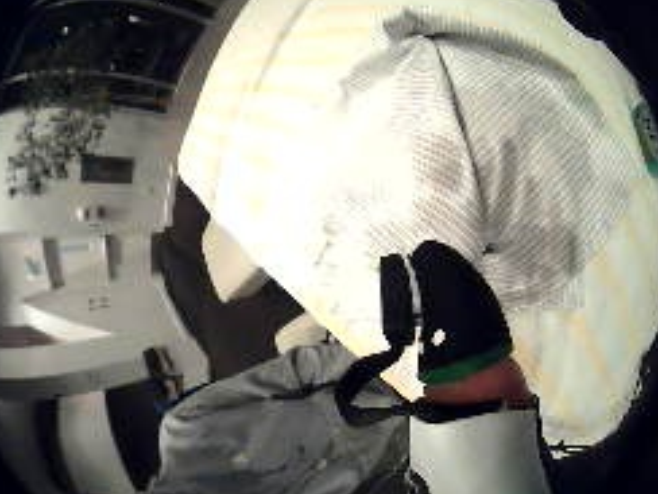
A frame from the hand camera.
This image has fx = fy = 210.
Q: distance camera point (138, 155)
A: 177.8 centimeters.
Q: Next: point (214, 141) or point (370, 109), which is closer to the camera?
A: Point (370, 109).
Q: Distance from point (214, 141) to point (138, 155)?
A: 256.2 centimeters.
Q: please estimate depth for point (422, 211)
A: 15.7 centimeters.
